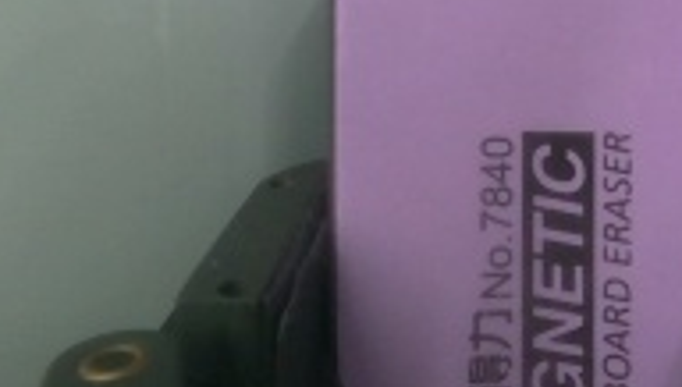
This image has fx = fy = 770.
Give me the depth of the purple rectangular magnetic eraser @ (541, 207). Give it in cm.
Seen from the camera, the purple rectangular magnetic eraser @ (541, 207) lies at a depth of 7.5 centimeters.
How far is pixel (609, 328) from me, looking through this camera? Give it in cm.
Pixel (609, 328) sits 7.5 centimeters from the camera.
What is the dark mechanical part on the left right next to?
The purple board eraser
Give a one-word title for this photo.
Eraser
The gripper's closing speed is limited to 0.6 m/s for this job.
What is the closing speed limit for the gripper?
The gripper's closing speed limit is 0.6 m/s.
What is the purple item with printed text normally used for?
It is used for wiping marks off a whiteboard.
